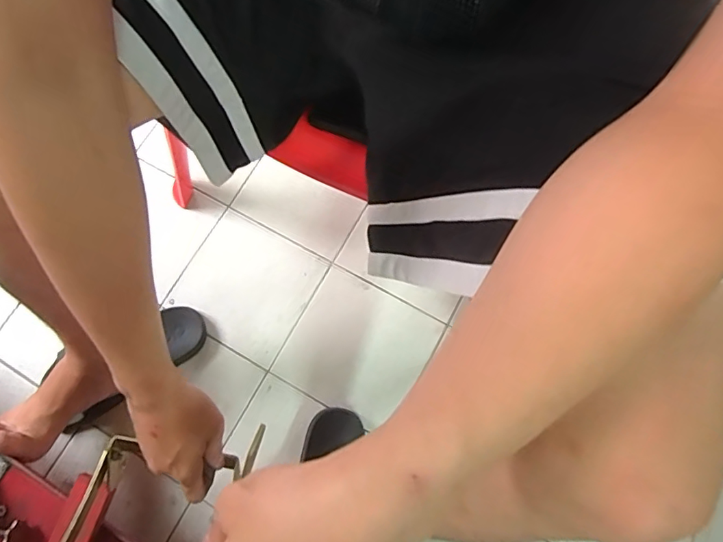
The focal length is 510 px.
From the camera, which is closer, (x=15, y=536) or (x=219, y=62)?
(x=219, y=62)

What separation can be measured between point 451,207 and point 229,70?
0.197m

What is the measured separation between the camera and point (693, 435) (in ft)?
0.888

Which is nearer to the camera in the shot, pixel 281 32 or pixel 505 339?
pixel 505 339

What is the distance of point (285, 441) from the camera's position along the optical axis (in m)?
0.727

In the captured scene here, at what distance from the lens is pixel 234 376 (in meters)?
0.744

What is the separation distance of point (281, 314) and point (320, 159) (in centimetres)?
37.5

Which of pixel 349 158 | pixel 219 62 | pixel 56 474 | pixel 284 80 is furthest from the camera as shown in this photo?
pixel 56 474

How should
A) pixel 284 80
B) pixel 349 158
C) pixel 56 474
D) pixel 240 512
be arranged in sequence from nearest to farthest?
1. pixel 240 512
2. pixel 284 80
3. pixel 349 158
4. pixel 56 474

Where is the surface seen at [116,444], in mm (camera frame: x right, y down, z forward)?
(-241, 171, 470)

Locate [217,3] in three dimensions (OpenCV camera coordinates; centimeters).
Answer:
(-10.3, -19.0, 34.6)

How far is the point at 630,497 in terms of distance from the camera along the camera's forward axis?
269 mm

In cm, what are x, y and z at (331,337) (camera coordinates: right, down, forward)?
(-5.2, 10.0, 78.4)

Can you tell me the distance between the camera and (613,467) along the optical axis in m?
0.269

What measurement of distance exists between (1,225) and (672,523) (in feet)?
1.416

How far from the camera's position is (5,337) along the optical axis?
0.708m

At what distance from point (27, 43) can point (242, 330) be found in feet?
1.984

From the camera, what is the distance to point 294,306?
79.1cm

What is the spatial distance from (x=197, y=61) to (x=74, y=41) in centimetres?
15.3

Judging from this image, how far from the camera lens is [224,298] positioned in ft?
2.567

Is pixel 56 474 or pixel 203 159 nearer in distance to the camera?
pixel 203 159

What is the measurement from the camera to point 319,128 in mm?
451

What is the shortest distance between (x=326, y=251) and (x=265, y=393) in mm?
243
